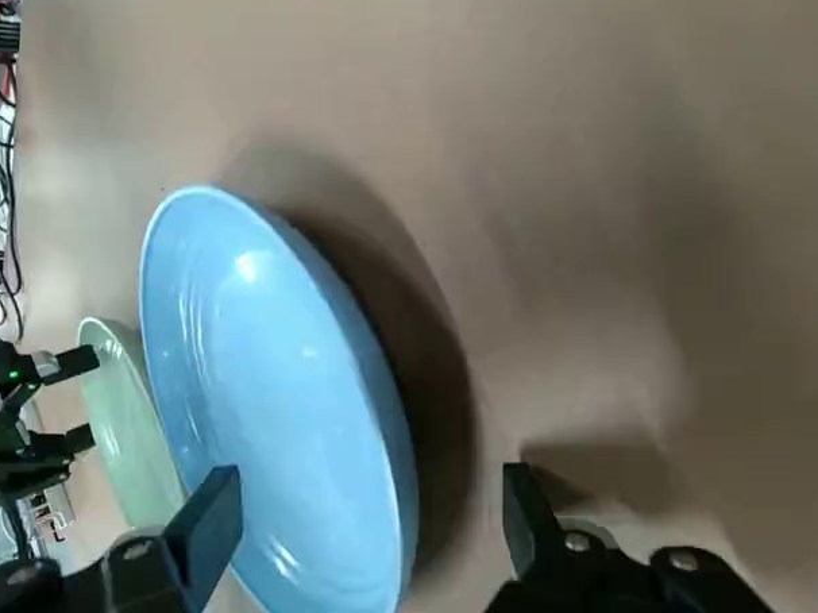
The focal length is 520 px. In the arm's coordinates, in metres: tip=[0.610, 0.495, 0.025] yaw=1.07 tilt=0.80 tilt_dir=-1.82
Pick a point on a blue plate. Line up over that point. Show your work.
Blue plate: at (271, 380)
Spot straight below the gripper: (426, 443)
Error right in the image ~ -0.075 m
Error up in the image ~ 0.001 m
Image right, in the arm's axes = (cos(yaw), sin(yaw)) = (cos(1.07), sin(1.07)) = (0.480, 0.877)
Image up, in the arm's axes = (-sin(yaw), cos(yaw)) = (-0.877, 0.480)
Move = error right * image right + error up * image up = -0.075 * (0.480, 0.877) + 0.001 * (-0.877, 0.480) = (-0.037, -0.065) m
New position = tip + move = (0.610, 0.495) + (-0.037, -0.065) = (0.573, 0.430) m
Distance to move = sqrt((-0.037)**2 + (-0.065)**2) = 0.075 m
Lined up before moving (within 0.02 m)? 0.075 >= 0.02, so no
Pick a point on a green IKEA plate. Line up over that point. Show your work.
Green IKEA plate: at (122, 413)
Spot straight below the gripper: (426, 443)
Error right in the image ~ -0.274 m
Error up in the image ~ -0.092 m, ignoring height (the point only appears above the landing spot because of the viewpoint)
Image right, in the arm's axes = (cos(yaw), sin(yaw)) = (cos(1.07), sin(1.07)) = (0.480, 0.877)
Image up, in the arm's axes = (-sin(yaw), cos(yaw)) = (-0.877, 0.480)
Move = error right * image right + error up * image up = -0.274 * (0.480, 0.877) + (-0.092) * (-0.877, 0.480) = (-0.051, -0.284) m
New position = tip + move = (0.610, 0.495) + (-0.051, -0.284) = (0.559, 0.211) m
Distance to move = sqrt((-0.051)**2 + (-0.284)**2) = 0.289 m
Lined up before moving (within 0.02 m)? 0.289 >= 0.02, so no
